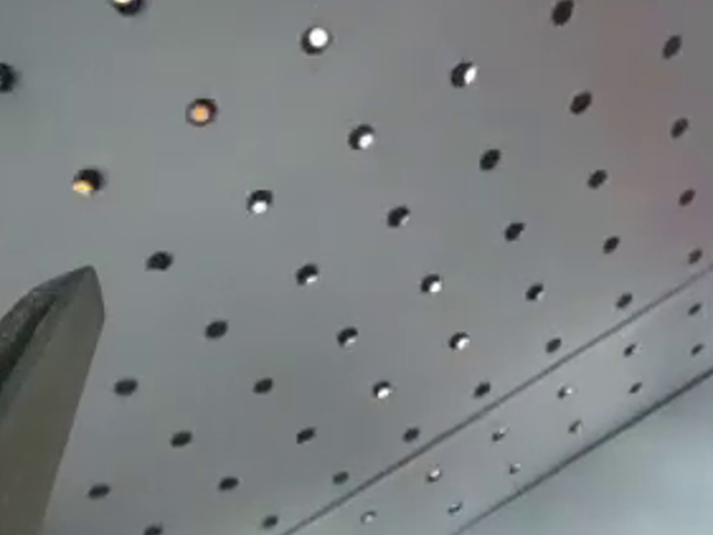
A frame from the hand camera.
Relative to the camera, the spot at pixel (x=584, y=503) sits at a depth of 28 centimetres.
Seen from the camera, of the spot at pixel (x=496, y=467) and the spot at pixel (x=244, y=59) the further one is the spot at pixel (x=496, y=467).
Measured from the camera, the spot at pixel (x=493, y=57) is 18 centimetres away.
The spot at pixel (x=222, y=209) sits 17 centimetres from the camera.
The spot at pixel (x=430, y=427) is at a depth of 25 centimetres.
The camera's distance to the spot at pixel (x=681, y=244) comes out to 24 centimetres.
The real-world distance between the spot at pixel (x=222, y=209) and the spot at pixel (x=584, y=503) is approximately 18 centimetres.
